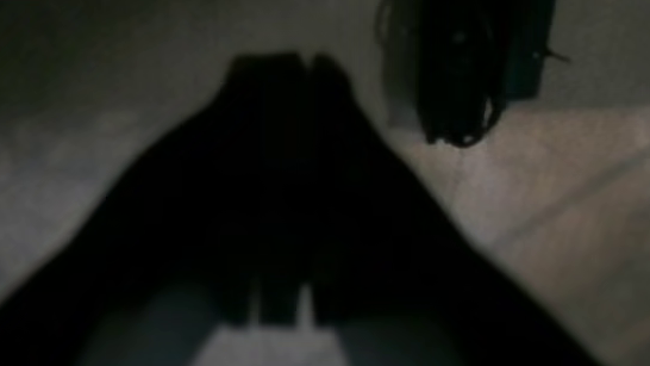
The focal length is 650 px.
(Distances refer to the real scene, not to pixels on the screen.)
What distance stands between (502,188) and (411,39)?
0.822 ft

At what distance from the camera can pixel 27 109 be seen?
72.3cm

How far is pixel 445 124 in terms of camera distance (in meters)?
0.719

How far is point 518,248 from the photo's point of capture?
2.940 ft

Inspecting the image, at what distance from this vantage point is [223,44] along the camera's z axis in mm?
679

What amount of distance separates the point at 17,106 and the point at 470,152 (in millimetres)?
538

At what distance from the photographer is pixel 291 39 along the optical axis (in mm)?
678

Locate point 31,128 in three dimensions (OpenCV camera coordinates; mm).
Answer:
(-349, -65, 740)

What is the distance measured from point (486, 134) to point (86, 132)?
0.463 metres

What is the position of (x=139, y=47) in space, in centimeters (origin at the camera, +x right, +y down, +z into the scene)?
(-20.1, -14.7, 67.8)

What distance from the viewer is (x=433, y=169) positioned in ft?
2.647

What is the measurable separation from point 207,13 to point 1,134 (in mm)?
303

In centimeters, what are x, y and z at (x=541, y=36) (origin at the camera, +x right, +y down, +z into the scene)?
(20.6, -14.2, 63.2)

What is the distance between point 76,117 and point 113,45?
0.109 meters

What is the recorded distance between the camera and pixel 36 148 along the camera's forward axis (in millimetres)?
761

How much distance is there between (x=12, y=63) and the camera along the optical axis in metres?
0.685

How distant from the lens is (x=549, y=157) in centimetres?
80.2

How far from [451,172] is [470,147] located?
0.066m
